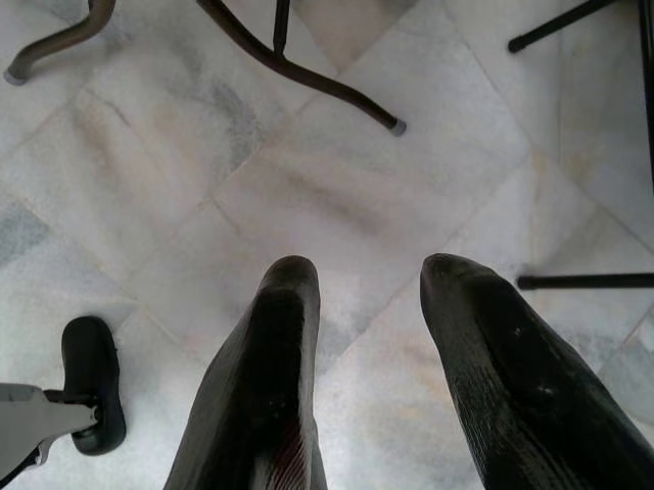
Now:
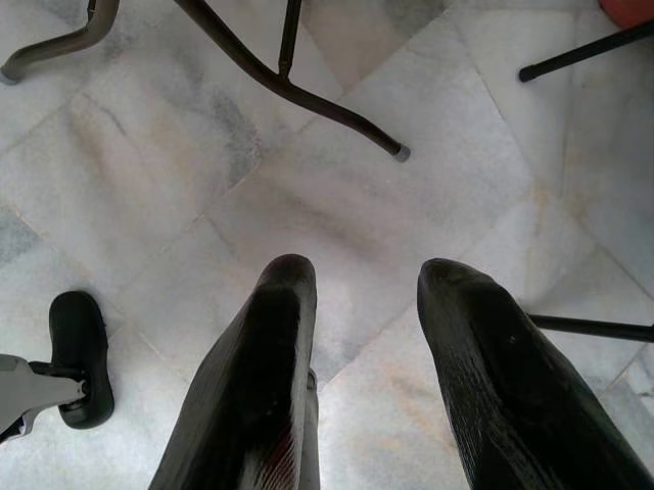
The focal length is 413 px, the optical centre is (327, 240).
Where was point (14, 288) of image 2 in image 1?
[29, 279]
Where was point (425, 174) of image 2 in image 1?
[423, 146]
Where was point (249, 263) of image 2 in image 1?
[256, 243]
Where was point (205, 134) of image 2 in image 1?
[206, 120]
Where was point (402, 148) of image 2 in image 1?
[398, 122]
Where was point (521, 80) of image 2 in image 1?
[511, 51]
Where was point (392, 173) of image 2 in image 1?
[391, 147]
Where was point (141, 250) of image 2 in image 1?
[150, 236]
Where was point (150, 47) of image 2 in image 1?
[149, 41]
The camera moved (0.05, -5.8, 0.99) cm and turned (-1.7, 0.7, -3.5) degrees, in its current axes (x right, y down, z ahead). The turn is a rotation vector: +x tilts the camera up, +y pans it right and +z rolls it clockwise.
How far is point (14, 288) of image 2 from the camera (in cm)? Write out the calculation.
Match in image 1: (29, 279)
Lens distortion: small
With the camera's turn undone = (29, 279) rotated by (1.7, -0.7, 3.5) degrees = (20, 248)
Disparity in y = 248 - 288 = -40 px
Pixels from centre = 248 - 240 = 8 px
Depth = (focal length * move down - pixels from centre * move ahead) / disparity = (413 * (-5.8) - 8 * 0.99) / (-40) = (-2395.4 - 7.92) / (-40) = -2403.32 / (-40) = 60.1 cm
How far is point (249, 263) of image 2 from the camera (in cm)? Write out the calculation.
Match in image 1: (256, 243)
Lens distortion: small
With the camera's turn undone = (256, 243) rotated by (1.7, -0.7, 3.5) degrees = (251, 226)
Disparity in y = 226 - 263 = -37 px
Pixels from centre = 226 - 240 = -14 px
Depth = (focal length * move down - pixels from centre * move ahead) / disparity = (413 * (-5.8) - (-14) * 0.99) / (-37) = (-2395.4 - (-13.86)) / (-37) = -2381.54 / (-37) = 64.4 cm
